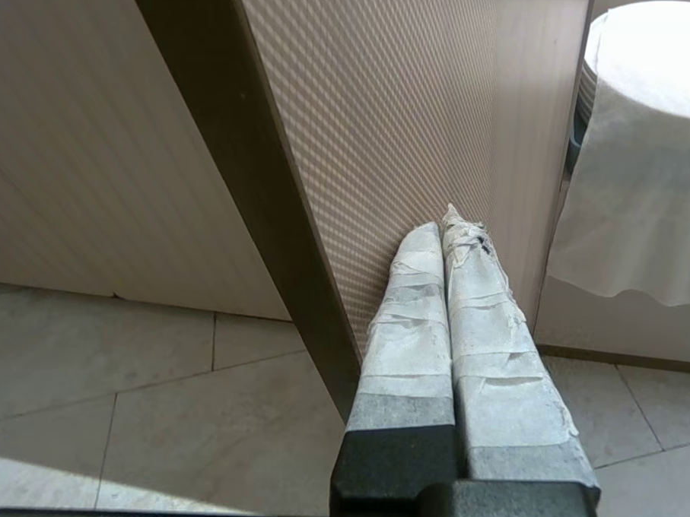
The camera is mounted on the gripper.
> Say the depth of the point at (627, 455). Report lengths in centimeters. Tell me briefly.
Relative to the camera, the point at (627, 455) sits at a depth of 71.7 centimeters.
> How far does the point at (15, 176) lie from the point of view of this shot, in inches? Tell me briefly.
The point at (15, 176) has a depth from the camera of 32.8 inches.
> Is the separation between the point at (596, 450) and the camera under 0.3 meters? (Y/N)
N.
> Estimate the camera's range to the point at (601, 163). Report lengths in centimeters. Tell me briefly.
From the lens, the point at (601, 163) is about 52.1 centimeters away.
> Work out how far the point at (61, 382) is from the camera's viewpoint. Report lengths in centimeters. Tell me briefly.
The distance between the lens and the point at (61, 382) is 103.6 centimeters.
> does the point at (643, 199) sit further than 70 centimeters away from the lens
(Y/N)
N.
